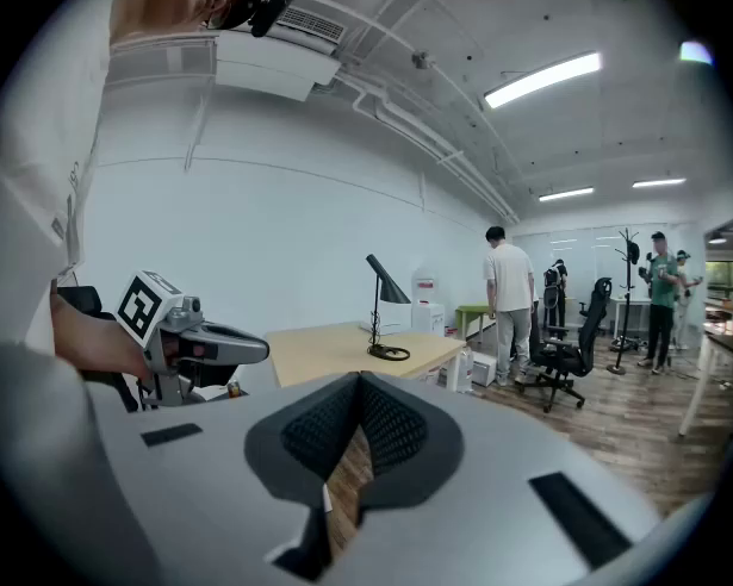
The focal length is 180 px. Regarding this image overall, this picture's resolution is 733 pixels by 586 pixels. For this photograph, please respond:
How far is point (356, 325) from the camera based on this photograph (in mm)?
1544

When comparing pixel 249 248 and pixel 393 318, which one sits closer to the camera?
pixel 249 248

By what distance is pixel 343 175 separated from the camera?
1.623 m

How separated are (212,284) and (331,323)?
3.377 feet

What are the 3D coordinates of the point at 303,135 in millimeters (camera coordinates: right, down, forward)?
(-615, -1546, 1350)

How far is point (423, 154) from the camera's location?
236.0 cm

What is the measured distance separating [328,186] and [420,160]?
1.728 m

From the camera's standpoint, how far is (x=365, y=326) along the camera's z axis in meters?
1.414

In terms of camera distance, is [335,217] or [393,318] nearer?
[335,217]

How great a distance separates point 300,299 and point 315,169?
1223mm

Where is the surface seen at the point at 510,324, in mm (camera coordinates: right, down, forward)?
(1527, 345, 1608)

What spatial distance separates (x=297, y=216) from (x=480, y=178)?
9.084 ft

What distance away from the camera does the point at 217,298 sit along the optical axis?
1.090m

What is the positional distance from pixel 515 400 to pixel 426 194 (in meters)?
2.744

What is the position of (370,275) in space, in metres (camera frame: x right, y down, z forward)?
(0.037, -0.178, 1.840)

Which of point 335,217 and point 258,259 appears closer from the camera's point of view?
point 258,259

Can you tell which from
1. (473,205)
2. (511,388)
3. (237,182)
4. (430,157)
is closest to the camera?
(237,182)

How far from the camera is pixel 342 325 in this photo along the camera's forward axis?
1552mm

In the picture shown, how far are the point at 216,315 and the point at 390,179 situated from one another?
89.67 inches

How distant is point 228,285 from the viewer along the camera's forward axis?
3.715 ft

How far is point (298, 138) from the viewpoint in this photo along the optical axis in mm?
1328

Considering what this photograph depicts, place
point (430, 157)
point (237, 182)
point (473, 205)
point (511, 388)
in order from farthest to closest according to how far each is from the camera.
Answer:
1. point (473, 205)
2. point (430, 157)
3. point (511, 388)
4. point (237, 182)

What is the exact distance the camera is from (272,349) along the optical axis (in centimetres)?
94.2
